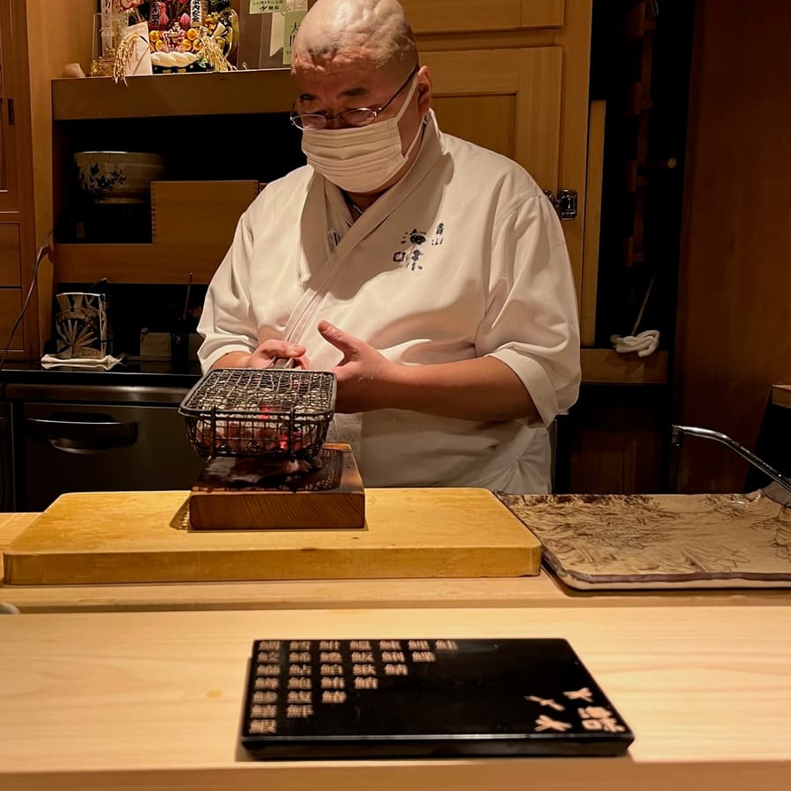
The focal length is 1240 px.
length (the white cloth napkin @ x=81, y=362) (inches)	5.6
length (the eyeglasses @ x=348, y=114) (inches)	6.5
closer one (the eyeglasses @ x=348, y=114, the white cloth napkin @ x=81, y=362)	eyeglasses
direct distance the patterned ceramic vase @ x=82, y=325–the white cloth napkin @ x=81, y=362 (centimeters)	10.7
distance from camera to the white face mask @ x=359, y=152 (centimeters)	156.3
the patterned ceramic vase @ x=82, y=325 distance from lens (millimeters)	2279
